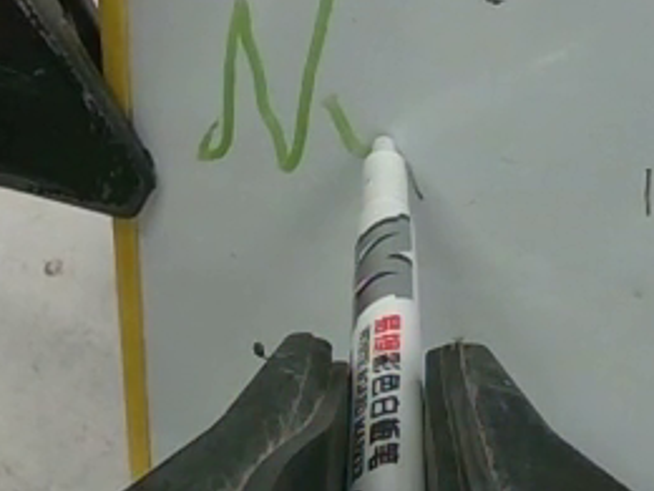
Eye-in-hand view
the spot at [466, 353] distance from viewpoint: 5.1 inches
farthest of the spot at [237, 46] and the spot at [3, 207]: The spot at [3, 207]
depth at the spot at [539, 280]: 8.6 inches
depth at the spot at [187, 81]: 8.8 inches
